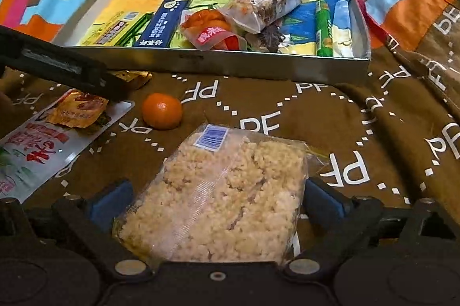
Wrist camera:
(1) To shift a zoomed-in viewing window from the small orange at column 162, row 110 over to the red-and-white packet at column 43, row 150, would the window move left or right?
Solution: left
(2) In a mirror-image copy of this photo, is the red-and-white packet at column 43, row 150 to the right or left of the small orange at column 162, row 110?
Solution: right
